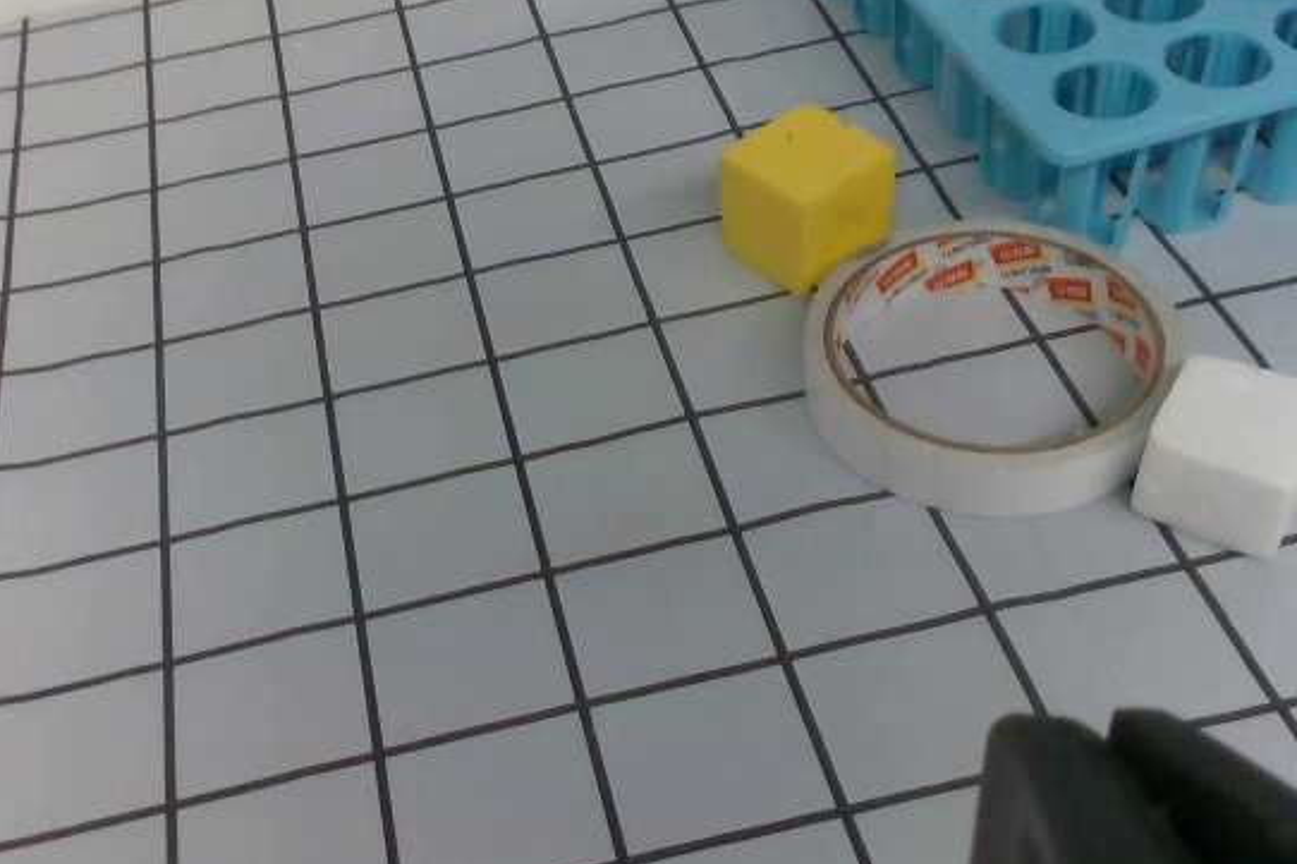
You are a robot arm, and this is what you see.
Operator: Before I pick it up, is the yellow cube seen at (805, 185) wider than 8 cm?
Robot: no
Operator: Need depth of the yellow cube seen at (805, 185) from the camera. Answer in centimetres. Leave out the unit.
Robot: 41.9
